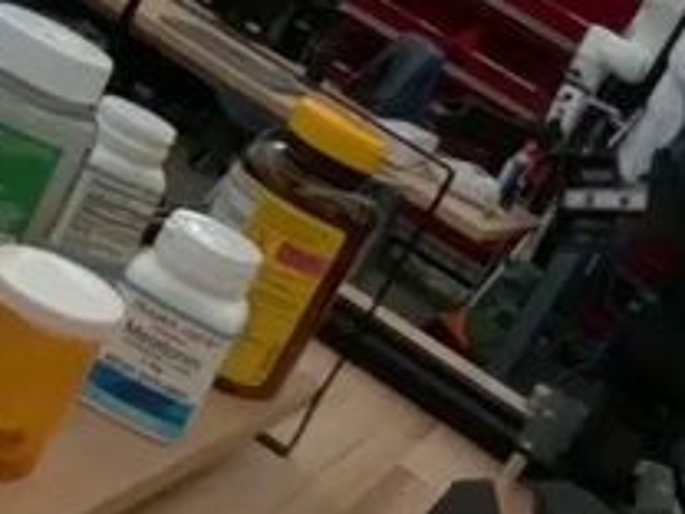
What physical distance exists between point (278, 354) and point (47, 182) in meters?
0.138

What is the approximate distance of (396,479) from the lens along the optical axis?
2.081 ft

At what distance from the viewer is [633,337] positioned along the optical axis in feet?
2.344

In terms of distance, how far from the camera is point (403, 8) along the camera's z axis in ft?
15.204

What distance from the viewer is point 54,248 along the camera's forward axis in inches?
21.18

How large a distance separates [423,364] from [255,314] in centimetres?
35.5

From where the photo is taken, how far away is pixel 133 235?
1.819 feet

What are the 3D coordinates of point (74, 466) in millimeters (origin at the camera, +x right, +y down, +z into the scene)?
(-95, 75, 383)

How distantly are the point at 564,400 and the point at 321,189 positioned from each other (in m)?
0.370

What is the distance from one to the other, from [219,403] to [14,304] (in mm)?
176

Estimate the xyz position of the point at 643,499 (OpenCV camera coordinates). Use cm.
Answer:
(21.6, 17.2, 73.5)

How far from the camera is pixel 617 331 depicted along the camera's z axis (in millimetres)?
729

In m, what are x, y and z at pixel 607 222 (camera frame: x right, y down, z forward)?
(0.154, -0.020, 0.610)

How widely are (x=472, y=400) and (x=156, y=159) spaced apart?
35.6 cm

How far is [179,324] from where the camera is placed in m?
0.416

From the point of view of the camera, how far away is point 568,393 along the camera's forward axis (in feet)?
2.599

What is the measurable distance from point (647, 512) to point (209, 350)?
17.04 inches

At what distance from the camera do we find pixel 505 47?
4.538 meters
